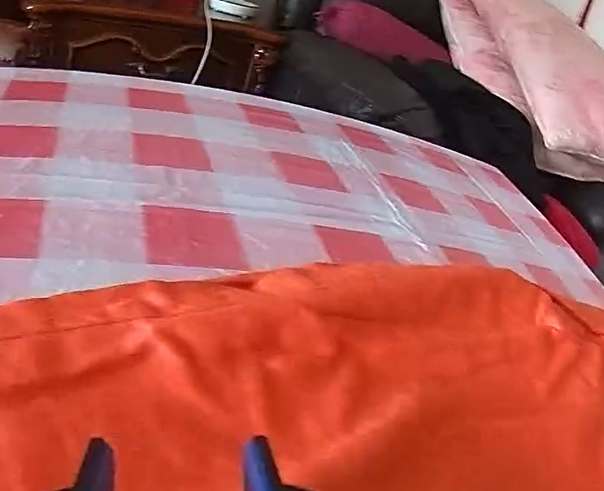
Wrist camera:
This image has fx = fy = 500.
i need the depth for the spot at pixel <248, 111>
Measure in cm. Depth: 48.9 centimeters.
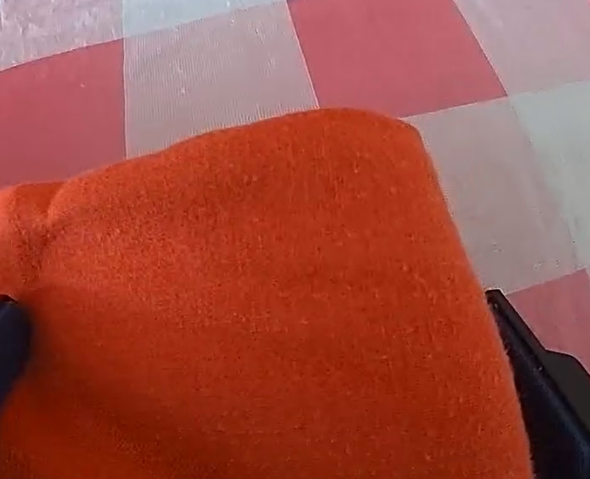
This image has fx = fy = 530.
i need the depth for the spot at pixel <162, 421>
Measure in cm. Depth: 8.6 centimeters.
